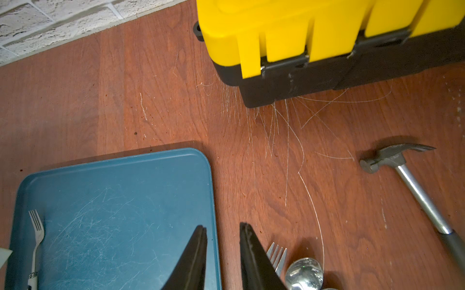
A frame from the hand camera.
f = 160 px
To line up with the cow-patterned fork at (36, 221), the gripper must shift left.
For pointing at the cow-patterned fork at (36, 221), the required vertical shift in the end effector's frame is down.
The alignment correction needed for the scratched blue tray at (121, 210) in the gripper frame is 17 cm to the left and 12 cm down.
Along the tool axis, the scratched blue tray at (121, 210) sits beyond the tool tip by 12 cm.
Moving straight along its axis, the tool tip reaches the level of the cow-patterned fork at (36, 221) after 13 cm.
